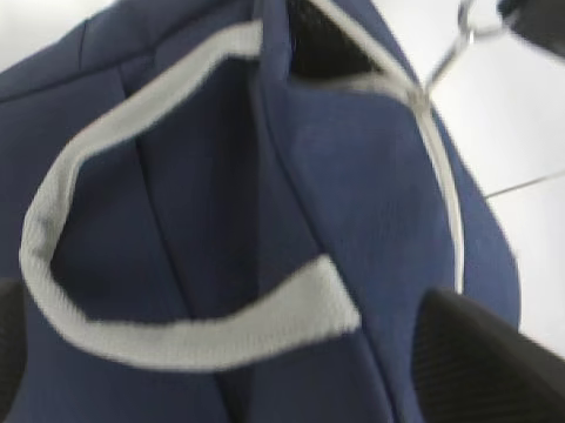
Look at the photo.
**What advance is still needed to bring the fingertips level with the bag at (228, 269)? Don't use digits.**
Nine centimetres.

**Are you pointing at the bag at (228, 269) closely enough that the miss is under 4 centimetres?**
Yes.

